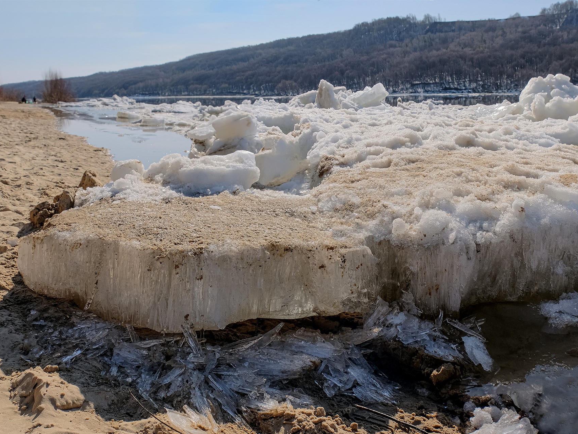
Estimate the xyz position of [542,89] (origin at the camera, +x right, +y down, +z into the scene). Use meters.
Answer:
(4.11, -2.06, 6.82)

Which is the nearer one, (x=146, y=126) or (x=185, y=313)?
(x=185, y=313)

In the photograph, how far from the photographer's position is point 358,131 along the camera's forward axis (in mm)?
4716

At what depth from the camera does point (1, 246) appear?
11.4 ft

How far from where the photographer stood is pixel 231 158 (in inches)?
156

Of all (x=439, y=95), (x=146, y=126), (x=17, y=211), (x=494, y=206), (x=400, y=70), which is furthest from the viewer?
(x=400, y=70)

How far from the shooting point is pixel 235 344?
2382mm

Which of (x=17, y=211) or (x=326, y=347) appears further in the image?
(x=17, y=211)

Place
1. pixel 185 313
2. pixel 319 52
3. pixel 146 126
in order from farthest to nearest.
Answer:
pixel 319 52
pixel 146 126
pixel 185 313

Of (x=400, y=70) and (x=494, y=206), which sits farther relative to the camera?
(x=400, y=70)

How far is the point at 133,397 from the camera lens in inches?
78.9

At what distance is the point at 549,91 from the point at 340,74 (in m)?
31.7

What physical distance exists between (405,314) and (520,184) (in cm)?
134

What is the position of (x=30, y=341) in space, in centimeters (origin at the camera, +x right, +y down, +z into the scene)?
(-144, 69, 236)

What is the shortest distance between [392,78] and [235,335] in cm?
3401

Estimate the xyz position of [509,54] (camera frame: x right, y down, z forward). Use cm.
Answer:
(1697, -1251, 3237)

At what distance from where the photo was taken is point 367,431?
1.91 m

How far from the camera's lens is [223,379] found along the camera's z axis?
7.05 ft

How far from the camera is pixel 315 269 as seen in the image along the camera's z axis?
240cm

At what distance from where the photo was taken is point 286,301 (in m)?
2.45

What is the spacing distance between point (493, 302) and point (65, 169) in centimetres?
629

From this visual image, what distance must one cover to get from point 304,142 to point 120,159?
524cm

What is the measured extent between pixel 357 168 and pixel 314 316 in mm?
1535
